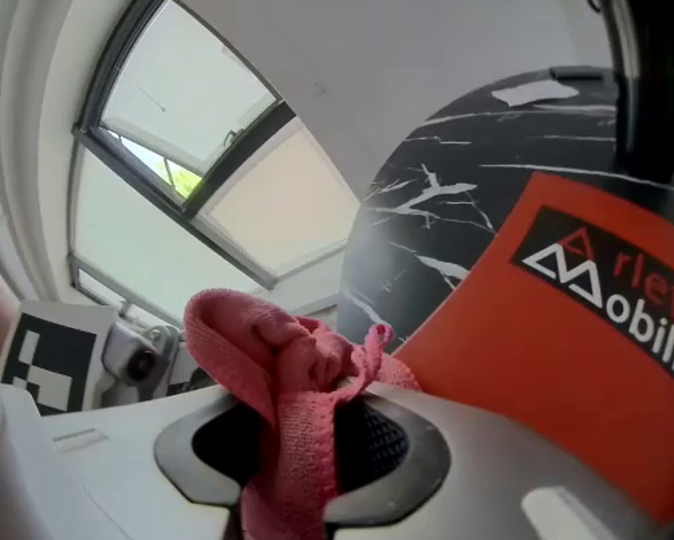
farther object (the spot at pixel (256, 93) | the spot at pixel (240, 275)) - The spot at pixel (240, 275).
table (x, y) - (436, 221)
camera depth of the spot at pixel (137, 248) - 1103 millimetres.
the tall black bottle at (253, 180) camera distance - Not in the image.
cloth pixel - (272, 355)
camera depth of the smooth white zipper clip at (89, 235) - Not in the image.
